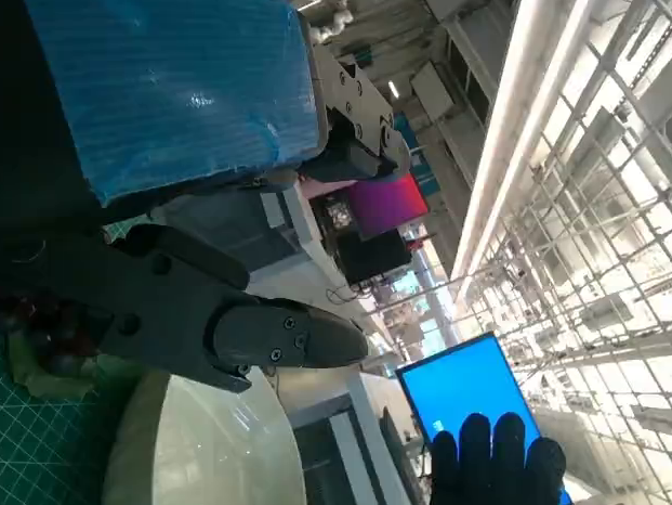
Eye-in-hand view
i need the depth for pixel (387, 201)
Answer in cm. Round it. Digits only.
220
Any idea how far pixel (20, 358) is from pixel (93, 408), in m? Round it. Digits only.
0.06
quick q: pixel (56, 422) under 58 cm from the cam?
yes
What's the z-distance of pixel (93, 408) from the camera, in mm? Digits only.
269
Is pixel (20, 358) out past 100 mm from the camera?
yes
